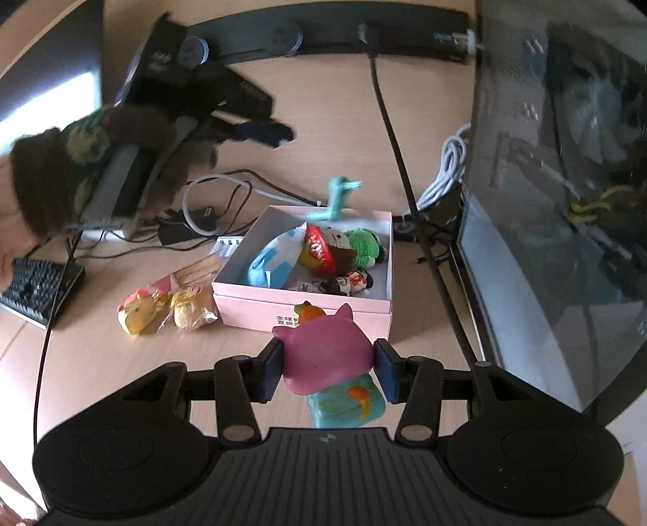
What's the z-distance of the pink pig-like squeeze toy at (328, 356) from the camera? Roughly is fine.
12 cm
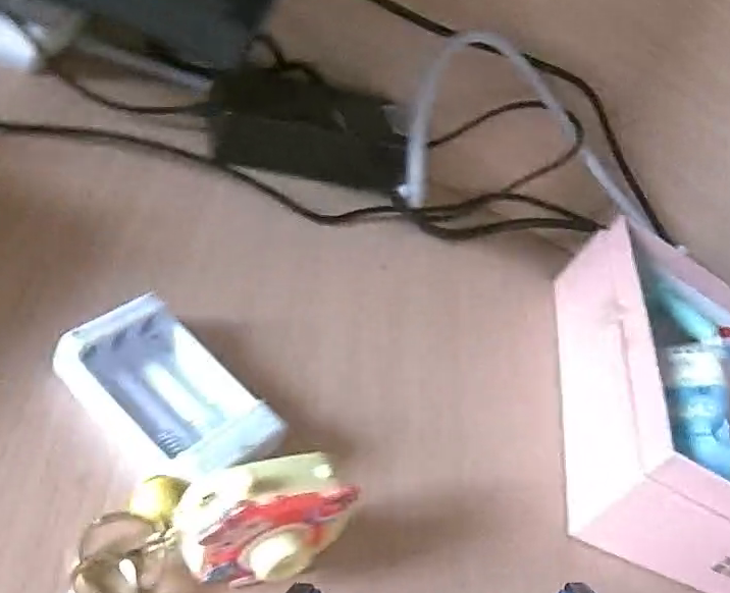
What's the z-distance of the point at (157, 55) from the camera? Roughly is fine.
43 cm
